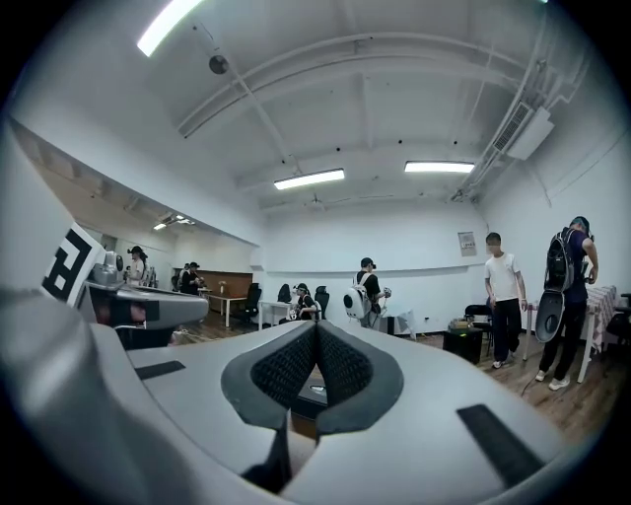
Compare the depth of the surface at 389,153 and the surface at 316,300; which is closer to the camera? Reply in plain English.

Between the surface at 389,153 and the surface at 316,300, the one more in the foreground is the surface at 389,153.

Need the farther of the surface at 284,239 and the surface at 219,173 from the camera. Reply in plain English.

From the camera's viewpoint, the farther of the surface at 284,239 and the surface at 219,173 is the surface at 284,239.

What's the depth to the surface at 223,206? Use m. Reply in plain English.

The camera sees the surface at 223,206 at a depth of 3.06 m.

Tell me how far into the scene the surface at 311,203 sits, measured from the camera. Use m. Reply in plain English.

Seen from the camera, the surface at 311,203 lies at a depth of 4.02 m.

